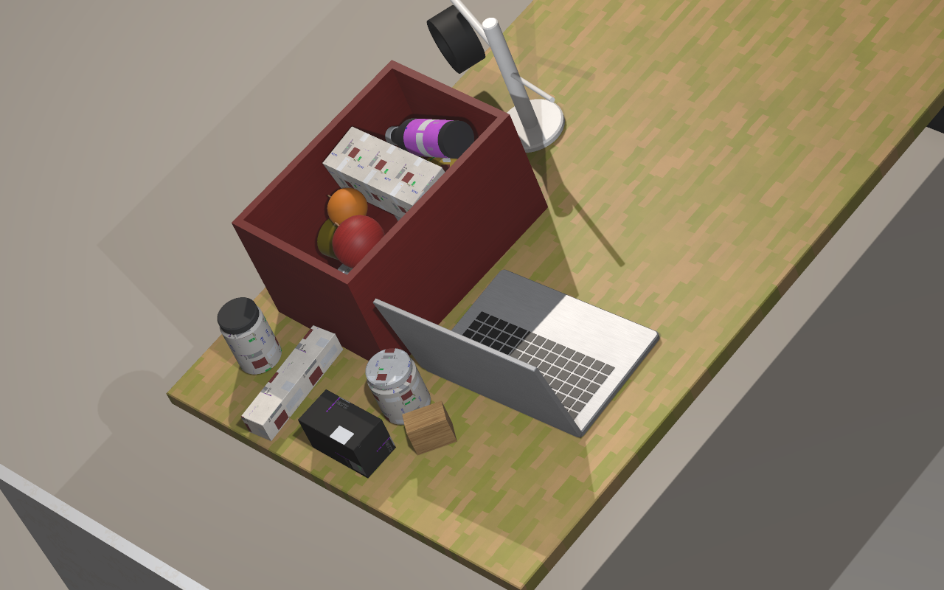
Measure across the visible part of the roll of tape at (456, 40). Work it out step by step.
Physical span: about 10.0 cm
Opposite edges: (439, 12), (472, 65)
Span in the image = sqrt((472 - 439)^2 + (65 - 12)^2) = 62 px
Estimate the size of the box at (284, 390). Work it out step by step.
Physical span: about 20.1 cm
Opposite edges: (252, 433), (331, 332)
Span in the image = sqrt((331 - 252)^2 + (433 - 332)^2) = 128 px
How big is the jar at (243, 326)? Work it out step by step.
Physical span: about 12.7 cm
Opposite edges: (230, 301), (267, 370)
Span in the image = sqrt((267 - 230)^2 + (370 - 301)^2) = 78 px
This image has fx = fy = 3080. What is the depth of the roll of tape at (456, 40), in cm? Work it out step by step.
Depth = focal length * physical span / span in the image = 3080 * 10.0 / 62 = 496.8 cm
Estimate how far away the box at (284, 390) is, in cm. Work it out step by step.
Depth = focal length * physical span / span in the image = 3080 * 20.1 / 128 = 483.7 cm
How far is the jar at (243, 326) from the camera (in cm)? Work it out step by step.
Depth = focal length * physical span / span in the image = 3080 * 12.7 / 78 = 501.5 cm
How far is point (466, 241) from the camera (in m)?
4.765
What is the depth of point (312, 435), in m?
4.663
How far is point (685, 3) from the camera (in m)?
5.089
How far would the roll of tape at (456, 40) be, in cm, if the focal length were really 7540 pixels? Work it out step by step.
Depth = focal length * physical span / span in the image = 7540 * 10.0 / 62 = 1216.1 cm
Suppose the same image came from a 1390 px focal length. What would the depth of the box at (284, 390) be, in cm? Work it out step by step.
Depth = focal length * physical span / span in the image = 1390 * 20.1 / 128 = 218.3 cm
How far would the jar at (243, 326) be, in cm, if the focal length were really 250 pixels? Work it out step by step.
Depth = focal length * physical span / span in the image = 250 * 12.7 / 78 = 40.7 cm
